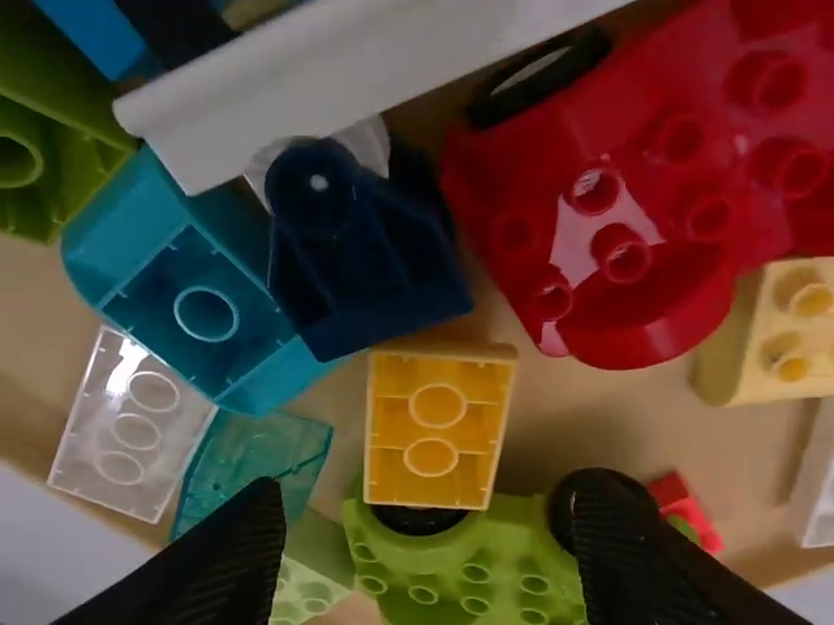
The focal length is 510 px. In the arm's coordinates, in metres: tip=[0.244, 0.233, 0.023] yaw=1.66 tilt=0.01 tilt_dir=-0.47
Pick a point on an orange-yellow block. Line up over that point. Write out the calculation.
Orange-yellow block: pixel (437, 427)
Going straight down, the gripper lands at: (431, 413)
Offset right in the image ≈ 0.002 m
Offset up in the image ≈ -0.005 m
Image right, in the arm's axes = (cos(yaw), sin(yaw)) = (cos(1.66), sin(1.66)) = (-0.089, 0.996)
Image up, in the arm's axes = (-sin(yaw), cos(yaw)) = (-0.996, -0.089)
Move = offset right × image right + offset up × image up = 0.002 × (-0.089, 0.996) + (-0.005) × (-0.996, -0.089) = (0.005, 0.002) m
New position = tip + move = (0.244, 0.233) + (0.005, 0.002) = (0.249, 0.235) m
Distance to move = √(0.005² + 0.002²) = 0.005 m
Lined up to begin with (within 0.02 m)? 0.005 < 0.02, so yes
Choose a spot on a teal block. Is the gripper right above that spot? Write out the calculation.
Teal block: pixel (197, 306)
Going straight down, the gripper lands at: (431, 413)
Offset right in the image ≈ -0.047 m
Offset up in the image ≈ 0.029 m
Image right, in the arm's axes = (cos(yaw), sin(yaw)) = (cos(1.66), sin(1.66)) = (-0.089, 0.996)
Image up, in the arm's axes = (-sin(yaw), cos(yaw)) = (-0.996, -0.089)
Move = offset right × image right + offset up × image up = -0.047 × (-0.089, 0.996) + 0.029 × (-0.996, -0.089) = (-0.025, -0.049) m
New position = tip + move = (0.244, 0.233) + (-0.025, -0.049) = (0.219, 0.184) m
Distance to move = √((-0.025)² + (-0.049)²) = 0.055 m
Lined up (within 0.02 m)? 0.055 ≥ 0.02, so no
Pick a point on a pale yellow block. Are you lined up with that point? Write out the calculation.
Pale yellow block: pixel (782, 332)
Going straight down, the gripper lands at: (431, 413)
Offset right in the image ≈ 0.077 m
Offset up in the image ≈ 0.020 m
Image right, in the arm's axes = (cos(yaw), sin(yaw)) = (cos(1.66), sin(1.66)) = (-0.089, 0.996)
Image up, in the arm's axes = (-sin(yaw), cos(yaw)) = (-0.996, -0.089)
Move = offset right × image right + offset up × image up = 0.077 × (-0.089, 0.996) + 0.020 × (-0.996, -0.089) = (-0.027, 0.075) m
New position = tip + move = (0.244, 0.233) + (-0.027, 0.075) = (0.217, 0.308) m
Distance to move = √((-0.027)² + 0.075²) = 0.080 m
Lined up (within 0.02 m)? 0.080 ≥ 0.02, so no
